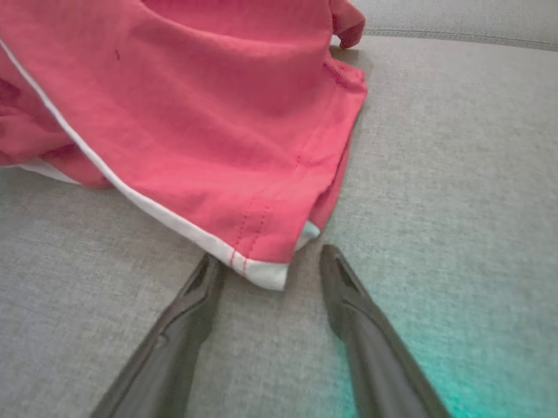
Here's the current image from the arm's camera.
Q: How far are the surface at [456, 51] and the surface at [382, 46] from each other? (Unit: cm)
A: approximately 5.6 cm
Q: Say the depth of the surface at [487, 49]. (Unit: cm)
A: approximately 22.5 cm
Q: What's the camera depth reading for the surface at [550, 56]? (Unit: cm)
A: approximately 22.1 cm
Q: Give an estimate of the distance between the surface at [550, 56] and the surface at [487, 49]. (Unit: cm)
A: approximately 4.7 cm
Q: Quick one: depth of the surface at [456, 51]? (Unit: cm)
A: approximately 22.5 cm
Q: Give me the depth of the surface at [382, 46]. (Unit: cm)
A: approximately 22.5 cm
